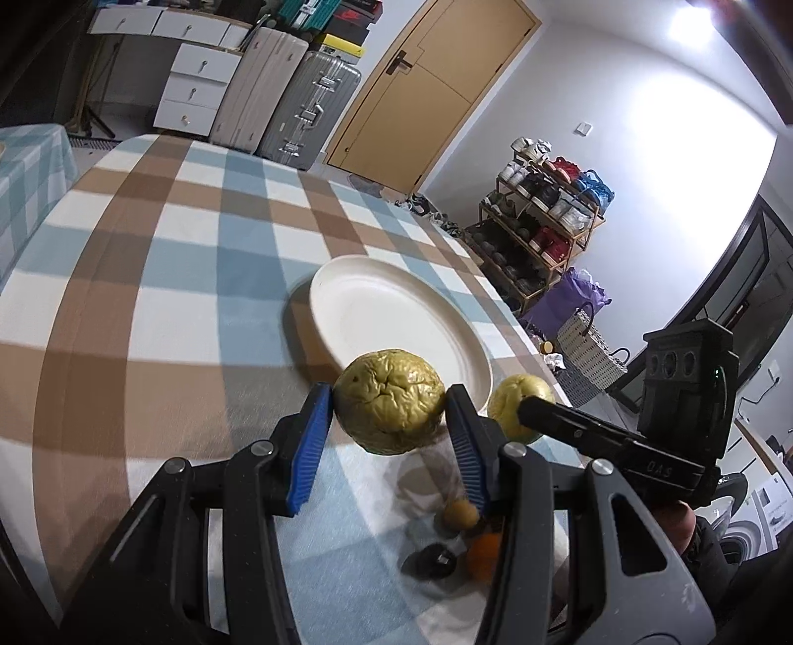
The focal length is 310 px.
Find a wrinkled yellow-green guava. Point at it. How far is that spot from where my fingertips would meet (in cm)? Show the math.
Where the fingertips would meet: at (388, 390), depth ≈ 13.1 cm
Wrinkled yellow-green guava: at (389, 407), depth ≈ 10.6 cm
Ahead = object depth - fingertip depth = 10.6 - 13.1 = -2.5 cm
Right of the fingertips ≈ 0.1 cm
Down from the fingertips ≈ 0.0 cm
Total distance = sqrt(ahead^2 + right^2 + down^2) = sqrt((-2.5)^2 + 0.1^2 + 0.0^2) = 2.5 cm
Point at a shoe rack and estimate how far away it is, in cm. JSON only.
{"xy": [540, 228], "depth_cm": 154.0}
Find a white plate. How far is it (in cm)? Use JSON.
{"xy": [377, 308], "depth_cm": 31.1}
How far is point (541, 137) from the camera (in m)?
1.777
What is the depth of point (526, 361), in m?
0.440
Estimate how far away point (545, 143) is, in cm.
149.9
